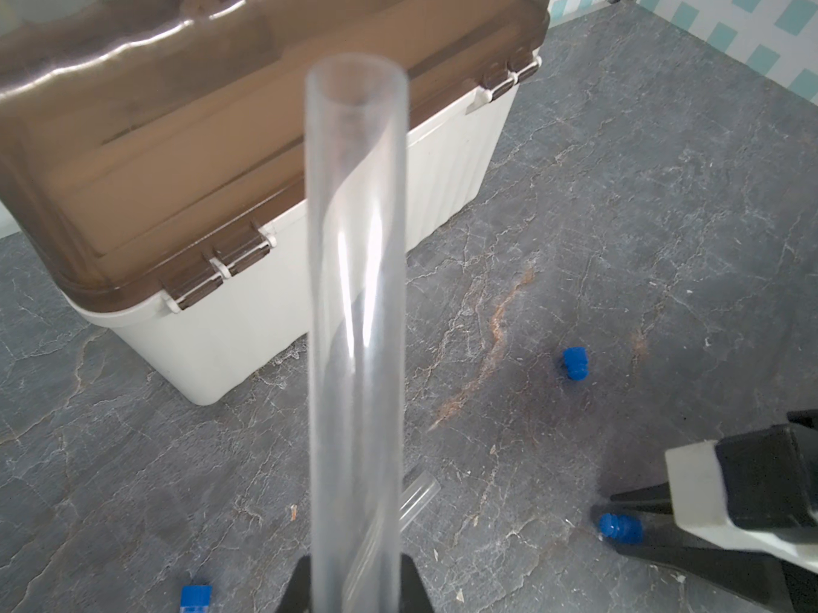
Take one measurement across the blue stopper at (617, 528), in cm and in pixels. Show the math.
Physical size ≈ 2.8 cm
Edges: (598, 525), (642, 532)
Size in pixels = sqrt((642 - 598)^2 + (532 - 525)^2) = 45 px
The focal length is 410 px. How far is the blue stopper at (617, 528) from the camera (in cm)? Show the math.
Depth = focal length * physical size / size in pixels = 410 * 2.8 / 45 = 25.5 cm
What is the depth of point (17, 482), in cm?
26.9
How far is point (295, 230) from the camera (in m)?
0.211
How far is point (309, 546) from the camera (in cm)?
25.4
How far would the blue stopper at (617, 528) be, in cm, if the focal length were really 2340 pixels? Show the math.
Depth = focal length * physical size / size in pixels = 2340 * 2.8 / 45 = 145.6 cm
